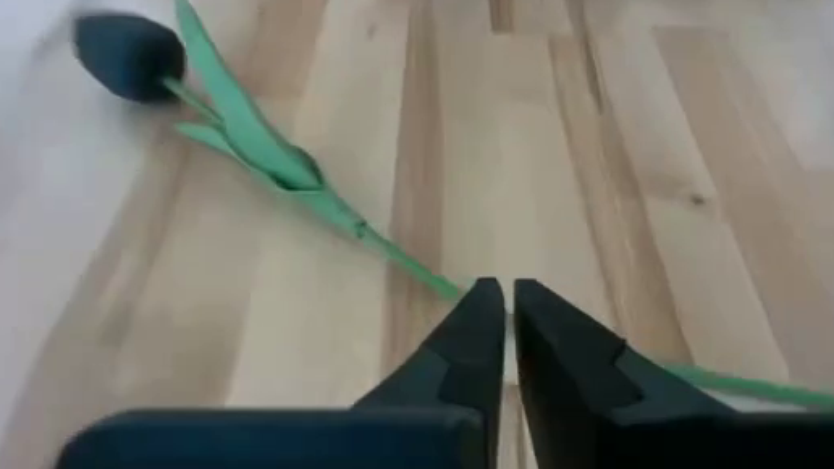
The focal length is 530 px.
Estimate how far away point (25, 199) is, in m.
0.192
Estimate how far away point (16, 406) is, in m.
0.148
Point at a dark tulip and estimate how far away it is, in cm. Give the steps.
Position in the image: (128, 47)
Edges: (130, 15), (130, 99)
Apparent size = 99 - 15 = 84 px
Actual size: about 3.4 cm
Depth = focal length * actual size / apparent size = 530 * 3.4 / 84 = 21.5 cm
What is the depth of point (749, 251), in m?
0.194
